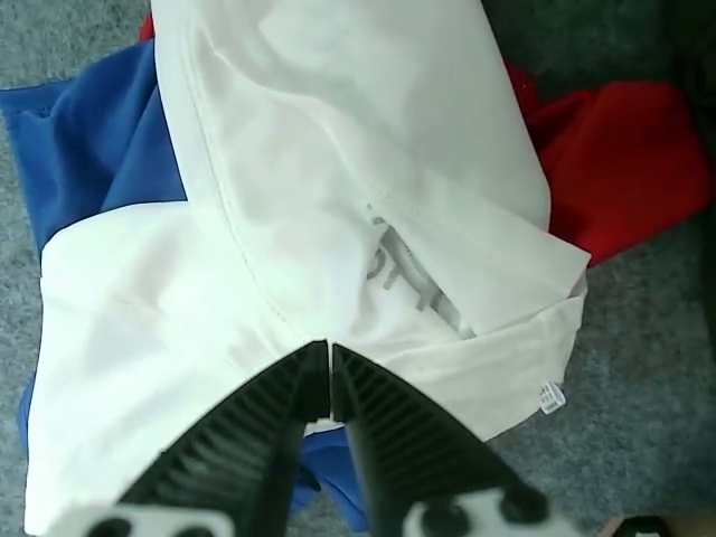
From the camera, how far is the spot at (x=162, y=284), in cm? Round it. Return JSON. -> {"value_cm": 20}
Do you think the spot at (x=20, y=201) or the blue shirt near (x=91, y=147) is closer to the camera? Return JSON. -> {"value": "blue shirt near (x=91, y=147)"}
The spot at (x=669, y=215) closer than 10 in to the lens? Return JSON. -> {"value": true}
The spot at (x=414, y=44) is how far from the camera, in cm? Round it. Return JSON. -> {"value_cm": 17}
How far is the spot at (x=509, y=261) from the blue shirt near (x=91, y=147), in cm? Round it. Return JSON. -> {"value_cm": 16}
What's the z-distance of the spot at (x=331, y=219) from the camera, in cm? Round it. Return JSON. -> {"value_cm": 18}
